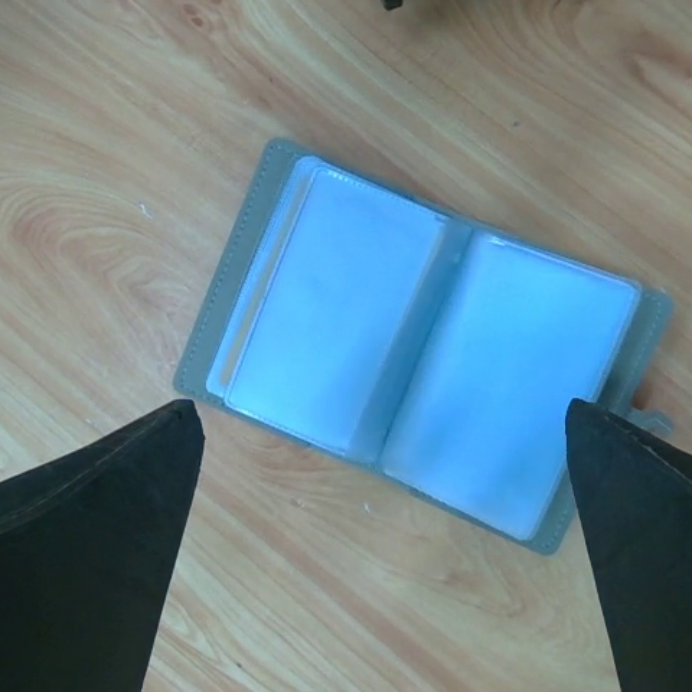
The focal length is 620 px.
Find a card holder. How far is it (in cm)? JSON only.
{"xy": [404, 338], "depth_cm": 22.6}
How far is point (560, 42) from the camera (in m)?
0.228
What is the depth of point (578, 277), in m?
0.210
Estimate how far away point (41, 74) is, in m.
0.237
